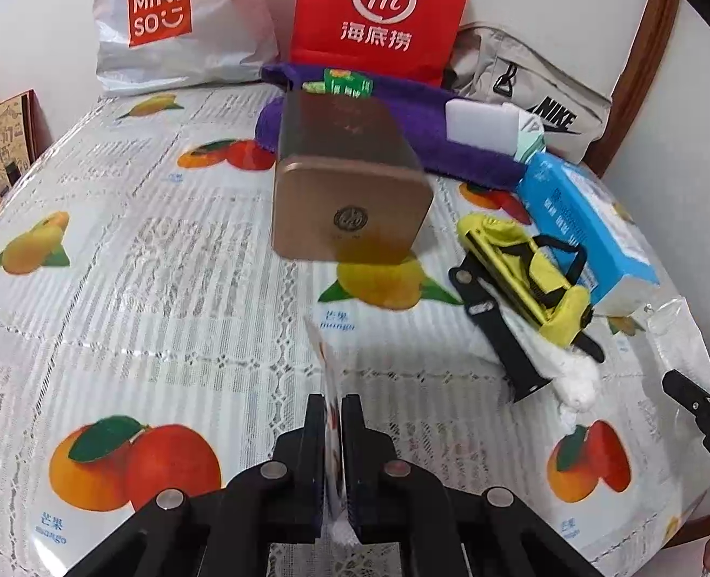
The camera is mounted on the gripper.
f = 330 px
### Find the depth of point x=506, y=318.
About 19.0 centimetres from the camera.

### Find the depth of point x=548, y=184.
About 26.4 centimetres from the camera.

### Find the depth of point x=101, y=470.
About 9.3 centimetres from the camera.

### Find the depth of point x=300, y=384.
About 14.2 centimetres from the camera.

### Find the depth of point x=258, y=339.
About 15.1 centimetres from the camera.

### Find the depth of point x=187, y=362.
About 13.5 centimetres from the camera.

